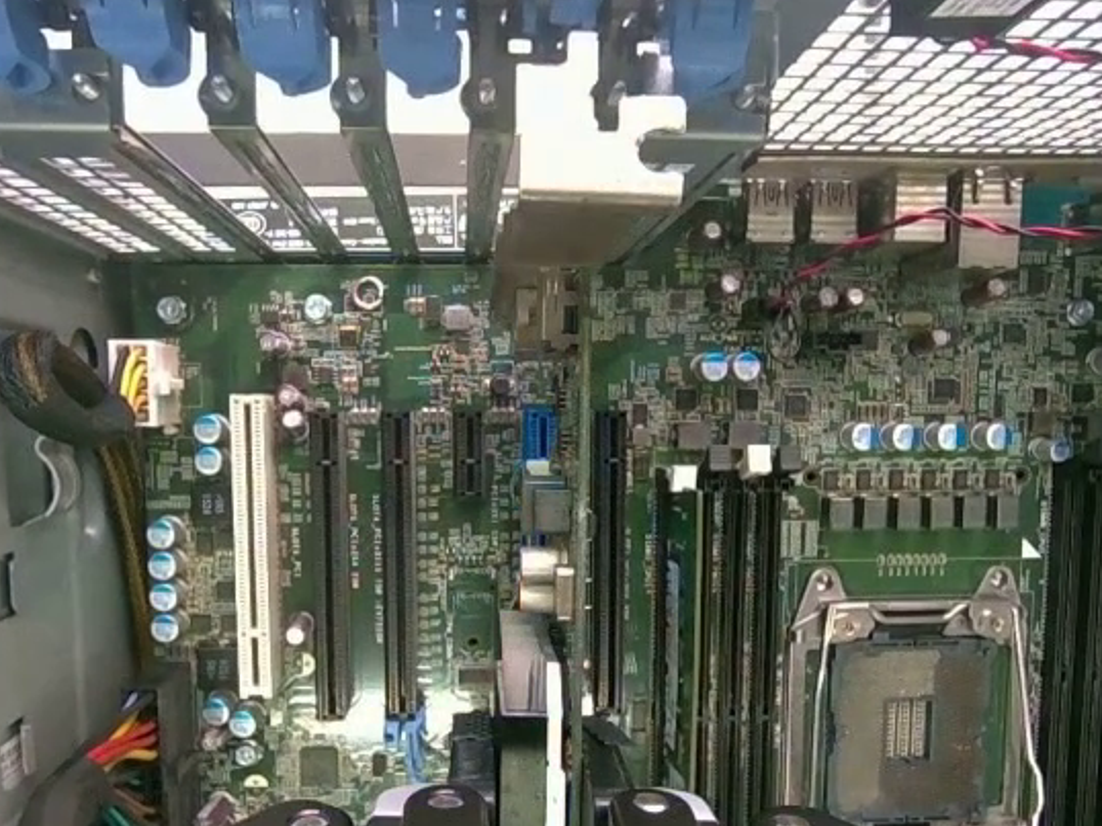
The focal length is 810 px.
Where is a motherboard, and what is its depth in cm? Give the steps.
Location: (765, 482)
Endpoints: (148, 482), (1053, 539)
Size in the image = √((1053 − 148)² + (539 − 482)²) = 907 px
Real size ≈ 27.6 cm
Depth = focal length × real size / size in the image = 810 × 27.6 / 907 = 24.6 cm
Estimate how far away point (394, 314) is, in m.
0.234
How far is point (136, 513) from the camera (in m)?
0.231
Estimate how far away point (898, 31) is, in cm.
11.0
